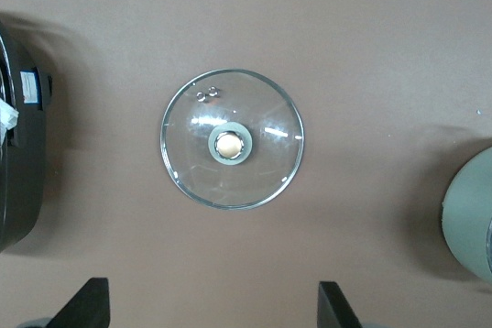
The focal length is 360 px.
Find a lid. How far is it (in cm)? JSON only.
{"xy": [232, 141], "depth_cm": 54.8}
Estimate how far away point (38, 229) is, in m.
0.643
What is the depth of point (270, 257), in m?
0.643
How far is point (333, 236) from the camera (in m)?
0.633
